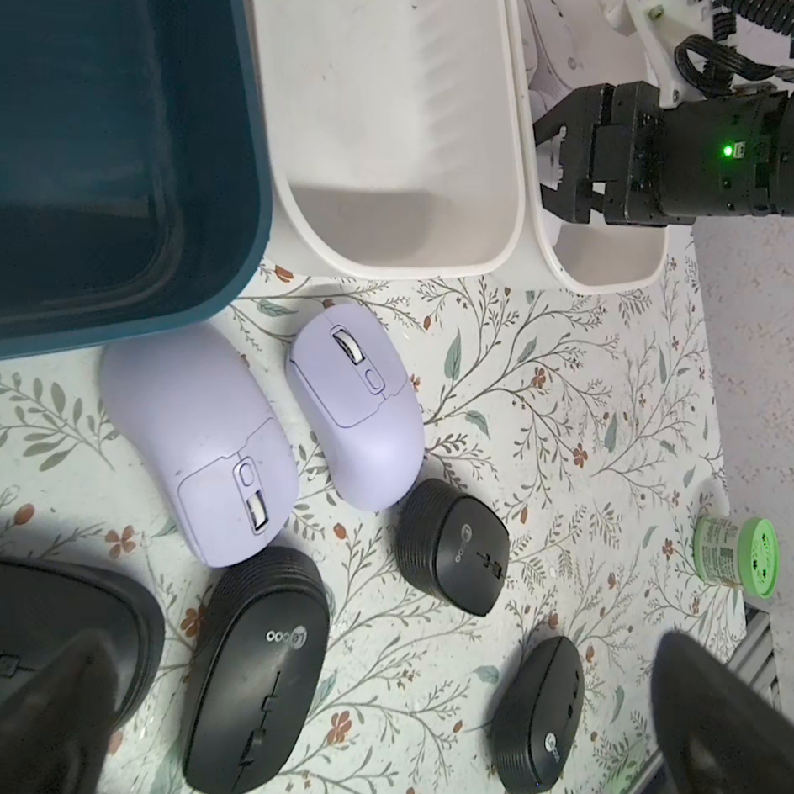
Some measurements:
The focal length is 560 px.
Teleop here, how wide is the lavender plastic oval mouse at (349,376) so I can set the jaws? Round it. 2 inches.
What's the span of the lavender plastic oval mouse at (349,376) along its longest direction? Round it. 4 inches.
